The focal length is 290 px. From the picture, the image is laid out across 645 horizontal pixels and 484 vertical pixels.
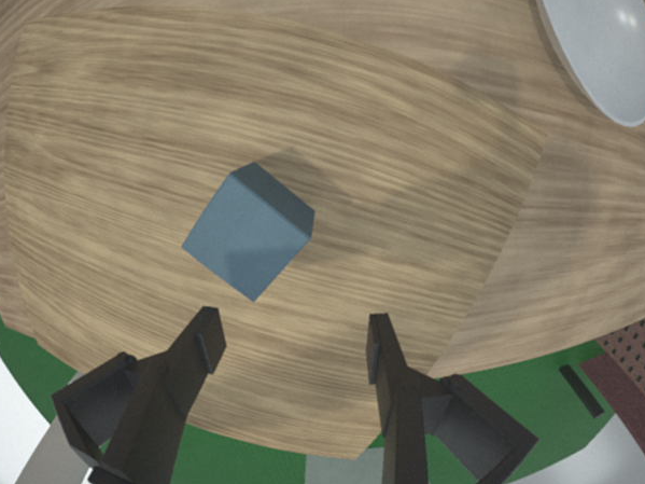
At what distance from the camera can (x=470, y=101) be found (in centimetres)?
14.1

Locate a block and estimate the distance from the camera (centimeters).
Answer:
(250, 230), 12.5 centimeters

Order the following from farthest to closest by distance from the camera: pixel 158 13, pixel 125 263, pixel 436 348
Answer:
pixel 436 348, pixel 125 263, pixel 158 13

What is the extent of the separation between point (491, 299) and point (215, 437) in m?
2.42

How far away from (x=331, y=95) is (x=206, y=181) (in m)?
0.09

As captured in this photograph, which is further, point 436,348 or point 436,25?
point 436,348

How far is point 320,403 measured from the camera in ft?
0.77

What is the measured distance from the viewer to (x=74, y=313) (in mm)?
209

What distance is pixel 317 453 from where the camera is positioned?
27.6 cm

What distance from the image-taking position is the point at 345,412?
24.1cm

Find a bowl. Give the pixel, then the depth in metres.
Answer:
[589, 52], 0.113 metres

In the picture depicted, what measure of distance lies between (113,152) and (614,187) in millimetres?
397

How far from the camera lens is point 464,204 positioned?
0.542 feet

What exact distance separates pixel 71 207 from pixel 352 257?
0.22 meters

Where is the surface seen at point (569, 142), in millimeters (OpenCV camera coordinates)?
(179, -71, 146)

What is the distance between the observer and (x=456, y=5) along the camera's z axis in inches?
4.69

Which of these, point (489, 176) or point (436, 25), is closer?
point (436, 25)

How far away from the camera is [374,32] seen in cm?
13.0

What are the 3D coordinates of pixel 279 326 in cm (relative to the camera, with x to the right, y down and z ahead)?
(-3.1, 6.1, 20.1)
